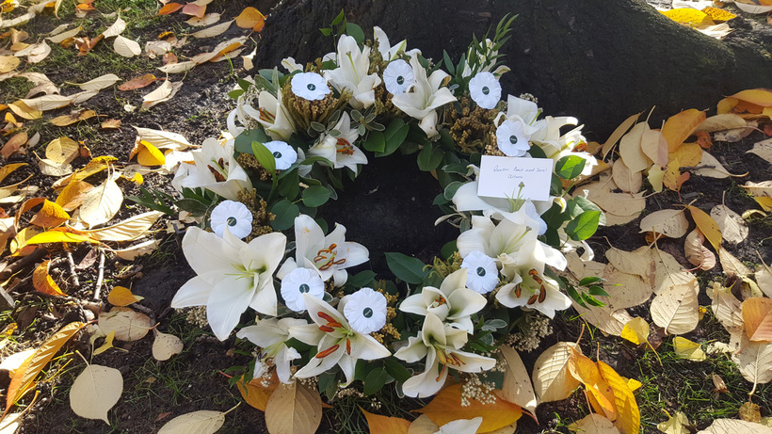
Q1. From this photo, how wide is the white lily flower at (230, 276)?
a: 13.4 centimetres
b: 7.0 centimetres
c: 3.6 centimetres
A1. a

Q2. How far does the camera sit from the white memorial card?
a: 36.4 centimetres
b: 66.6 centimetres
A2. b

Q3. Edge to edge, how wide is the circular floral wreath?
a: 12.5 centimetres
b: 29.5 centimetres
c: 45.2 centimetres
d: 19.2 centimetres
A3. c

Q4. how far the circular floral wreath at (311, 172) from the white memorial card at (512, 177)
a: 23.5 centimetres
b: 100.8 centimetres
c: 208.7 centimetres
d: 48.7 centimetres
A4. a

